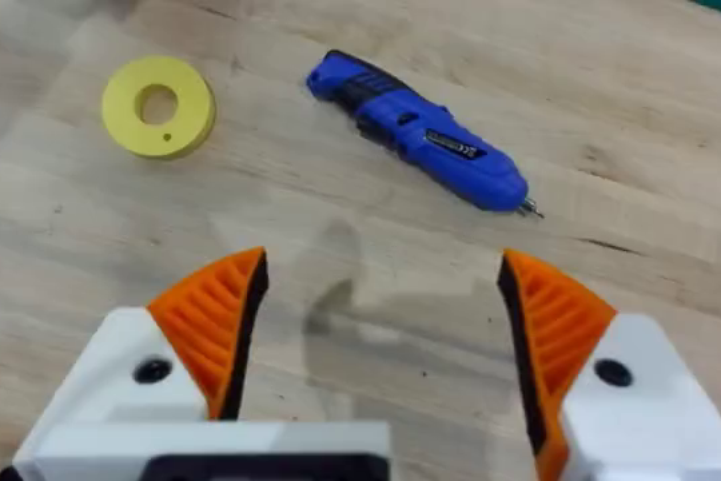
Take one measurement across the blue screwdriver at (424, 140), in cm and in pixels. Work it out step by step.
True span ≈ 5.4 cm
Endpoints: (410, 163), (445, 108)
Span in pixels = √((445 − 410)² + (163 − 108)²) = 65 px
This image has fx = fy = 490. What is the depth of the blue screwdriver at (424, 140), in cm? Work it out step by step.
Distance from the camera = focal length × true span / span in pixels = 490 × 5.4 / 65 = 40.7 cm
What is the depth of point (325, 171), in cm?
42.9
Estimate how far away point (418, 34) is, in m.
0.45
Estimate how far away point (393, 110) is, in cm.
40.0
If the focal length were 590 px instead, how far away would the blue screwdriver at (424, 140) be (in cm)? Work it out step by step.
Distance from the camera = focal length × true span / span in pixels = 590 × 5.4 / 65 = 49.0 cm
